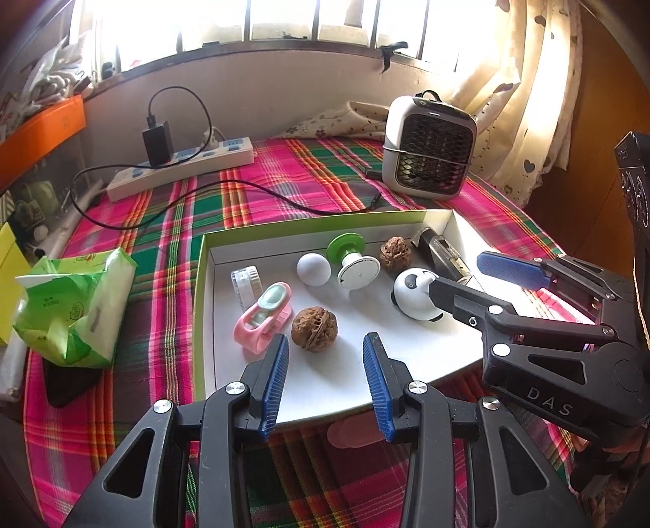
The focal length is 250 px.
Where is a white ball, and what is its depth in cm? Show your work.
Pixel: (313, 269)
Opposite edges: (296, 269), (330, 269)
Span in pixels = 330 − 296 = 34 px
Actual span ≈ 2.5 cm
Distance from the camera = focal length × actual span / span in pixels = 250 × 2.5 / 34 = 18.4 cm
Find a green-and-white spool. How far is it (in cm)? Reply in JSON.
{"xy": [353, 264], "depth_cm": 17.2}
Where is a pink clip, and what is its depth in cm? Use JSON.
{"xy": [264, 321], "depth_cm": 14.7}
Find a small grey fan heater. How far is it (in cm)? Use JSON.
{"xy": [430, 146], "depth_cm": 25.4}
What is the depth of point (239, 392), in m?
0.075
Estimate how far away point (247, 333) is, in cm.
14.2
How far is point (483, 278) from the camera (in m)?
0.203
